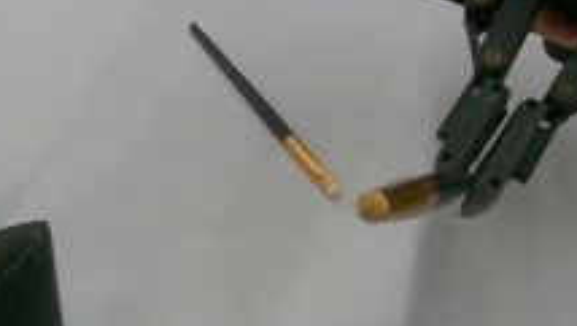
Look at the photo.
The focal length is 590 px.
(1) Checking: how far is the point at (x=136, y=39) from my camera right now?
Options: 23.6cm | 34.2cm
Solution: 34.2cm
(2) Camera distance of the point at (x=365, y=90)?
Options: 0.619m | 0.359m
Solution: 0.359m
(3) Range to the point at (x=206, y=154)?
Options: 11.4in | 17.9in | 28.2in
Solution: 11.4in
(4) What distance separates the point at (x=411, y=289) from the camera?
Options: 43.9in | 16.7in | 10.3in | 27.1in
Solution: 10.3in
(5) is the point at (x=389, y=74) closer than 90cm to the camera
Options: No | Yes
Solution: Yes
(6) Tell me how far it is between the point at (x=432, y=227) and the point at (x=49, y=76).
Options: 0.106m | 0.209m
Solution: 0.209m
